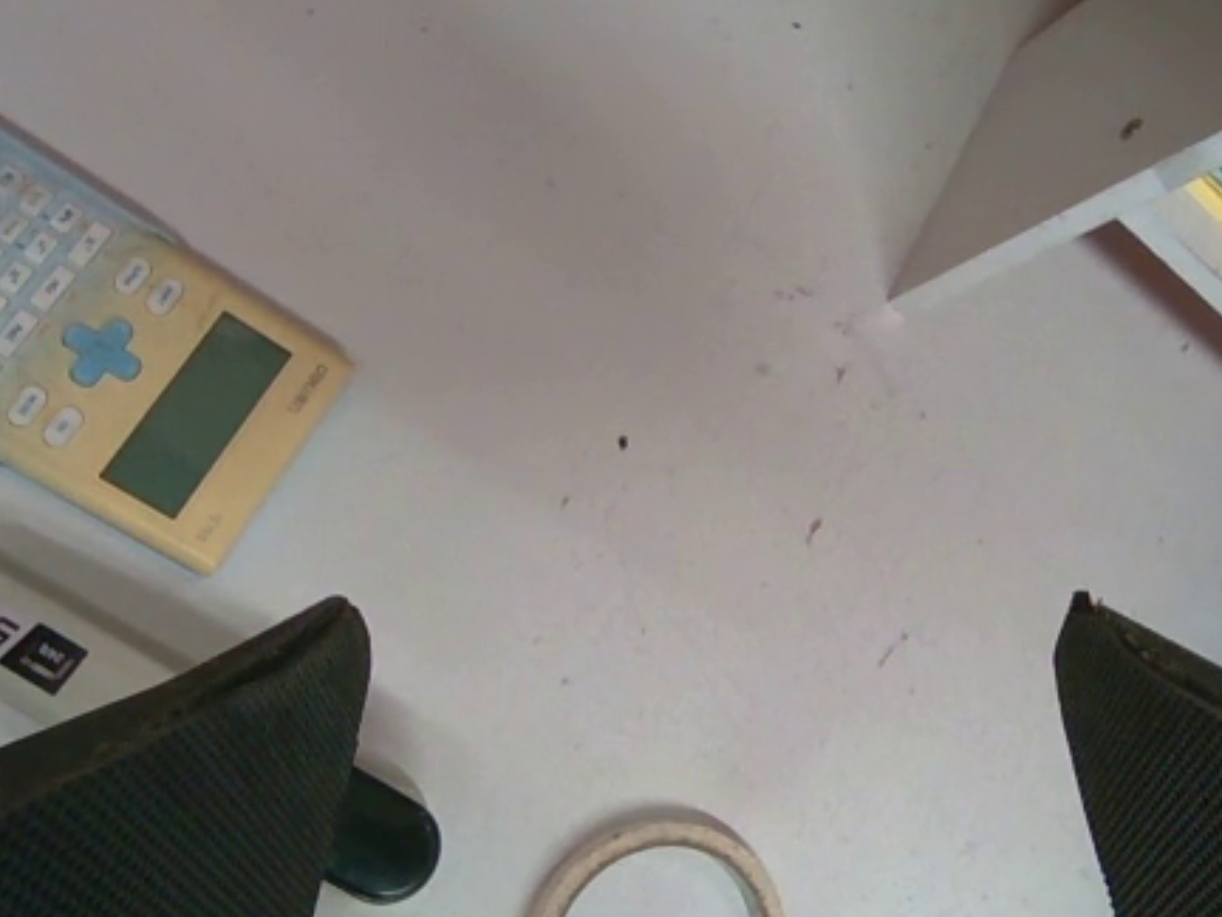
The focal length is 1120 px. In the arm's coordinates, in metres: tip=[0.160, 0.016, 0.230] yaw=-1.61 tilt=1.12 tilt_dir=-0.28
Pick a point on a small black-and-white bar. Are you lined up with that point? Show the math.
Small black-and-white bar: pixel (15, 641)
Spot straight below the gripper: (397, 666)
Error right in the image ~ -0.100 m
Error up in the image ~ 0.003 m
Image right, in the arm's axes = (cos(yaw), sin(yaw)) = (cos(-1.61), sin(-1.61)) = (-0.039, -0.999)
Image up, in the arm's axes = (-sin(yaw), cos(yaw)) = (0.999, -0.039)
Move = error right * image right + error up * image up = -0.100 * (-0.039, -0.999) + 0.003 * (0.999, -0.039) = (0.007, 0.100) m
New position = tip + move = (0.160, 0.016) + (0.007, 0.100) = (0.167, 0.116) m
Length of the move = sqrt(0.007**2 + 0.100**2) = 0.100 m
Lined up (within 0.02 m)? 0.100 >= 0.02, so no
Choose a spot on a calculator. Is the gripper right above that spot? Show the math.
Calculator: pixel (72, 352)
Spot straight below the gripper: (397, 666)
Error right in the image ~ -0.096 m
Error up in the image ~ 0.084 m
Image right, in the arm's axes = (cos(yaw), sin(yaw)) = (cos(-1.61), sin(-1.61)) = (-0.039, -0.999)
Image up, in the arm's axes = (-sin(yaw), cos(yaw)) = (0.999, -0.039)
Move = error right * image right + error up * image up = -0.096 * (-0.039, -0.999) + 0.084 * (0.999, -0.039) = (0.088, 0.093) m
New position = tip + move = (0.160, 0.016) + (0.088, 0.093) = (0.248, 0.109) m
Length of the move = sqrt(0.088**2 + 0.093**2) = 0.128 m
Lined up (within 0.02 m)? 0.128 >= 0.02, so no
